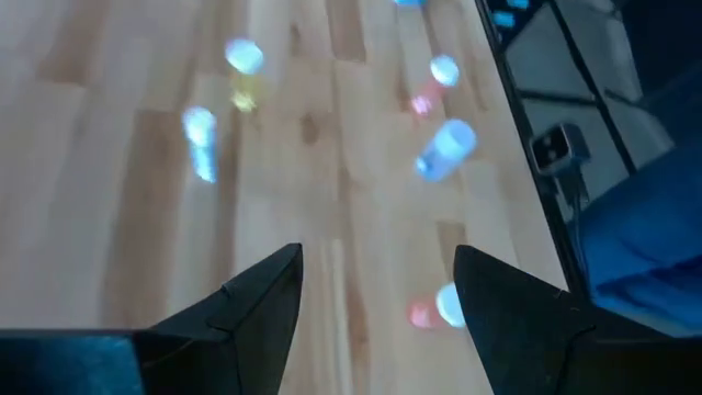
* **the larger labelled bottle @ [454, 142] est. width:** 3.2 centimetres
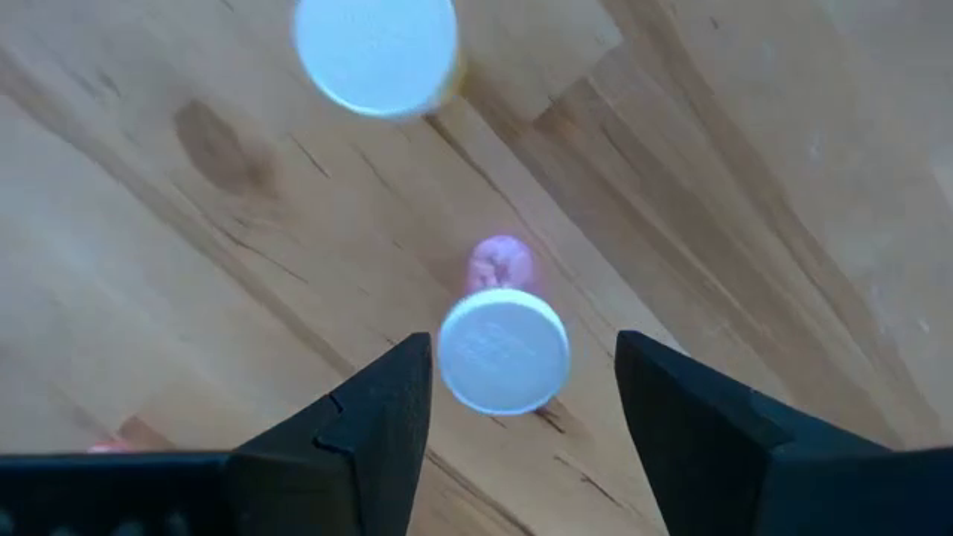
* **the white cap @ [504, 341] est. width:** 2.6 centimetres
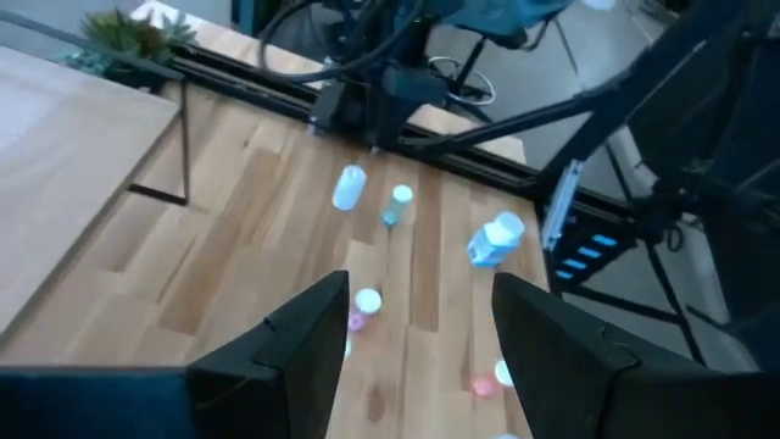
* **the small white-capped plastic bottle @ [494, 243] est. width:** 5.1 centimetres
